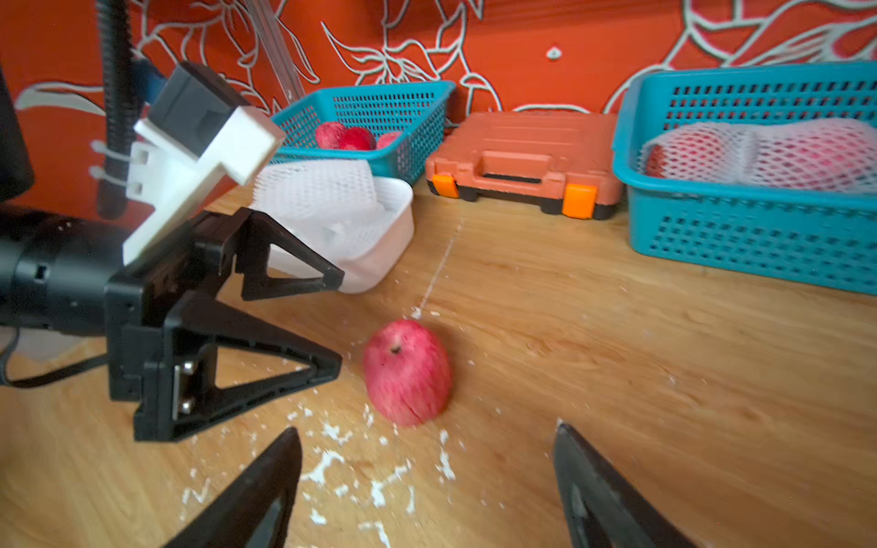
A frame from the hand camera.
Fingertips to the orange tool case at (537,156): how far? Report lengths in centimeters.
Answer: 40.6 centimeters.
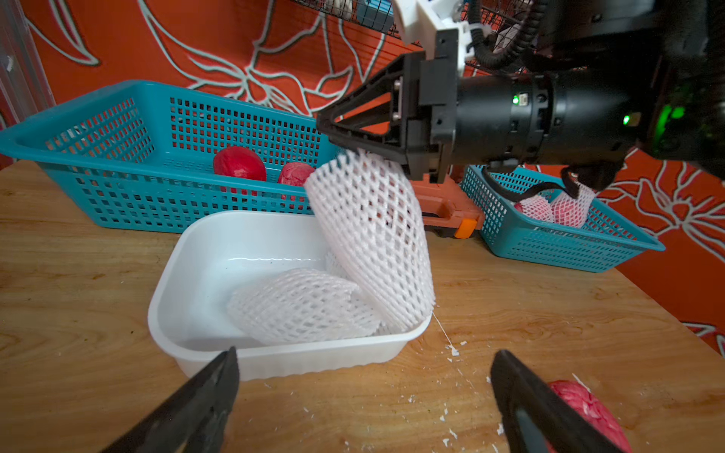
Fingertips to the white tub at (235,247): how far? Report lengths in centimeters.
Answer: 27.3 centimeters.
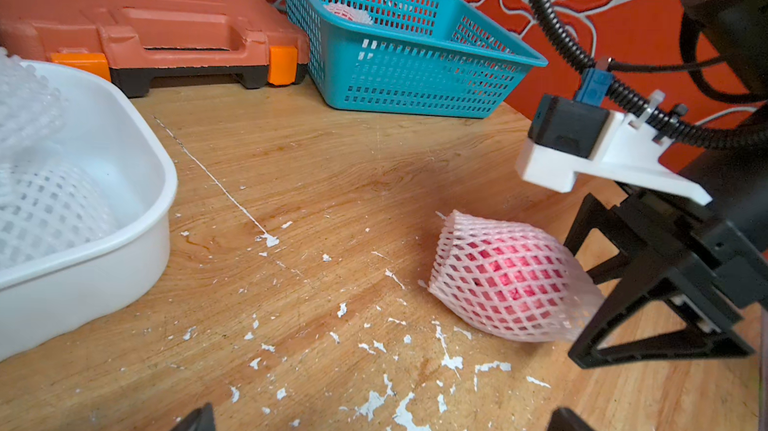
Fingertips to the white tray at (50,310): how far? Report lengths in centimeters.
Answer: 16.1 centimeters.
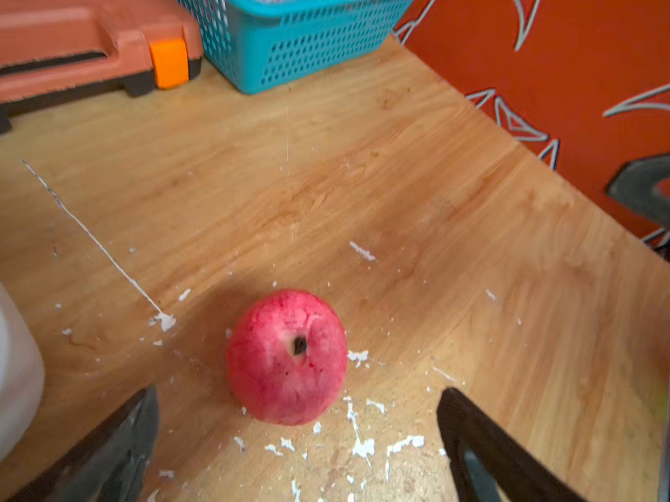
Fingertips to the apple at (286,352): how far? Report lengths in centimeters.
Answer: 4.5 centimeters.
